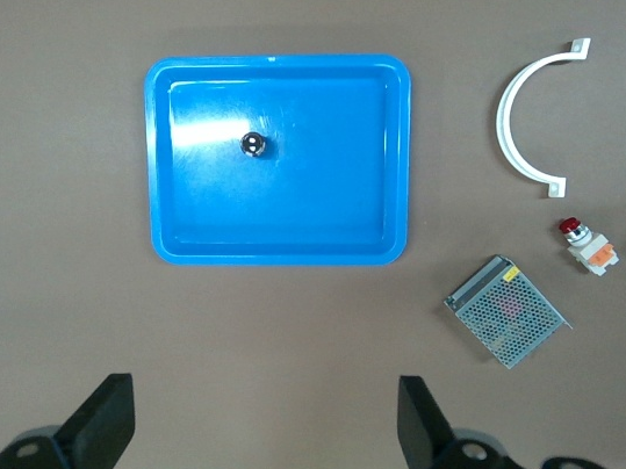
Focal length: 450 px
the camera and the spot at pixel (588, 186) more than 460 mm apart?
Yes.
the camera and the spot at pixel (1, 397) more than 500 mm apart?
Yes.
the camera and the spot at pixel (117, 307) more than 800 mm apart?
No.
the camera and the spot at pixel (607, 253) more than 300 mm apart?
Yes.
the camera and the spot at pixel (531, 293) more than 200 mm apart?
Yes.
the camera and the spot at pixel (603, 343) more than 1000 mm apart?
No.
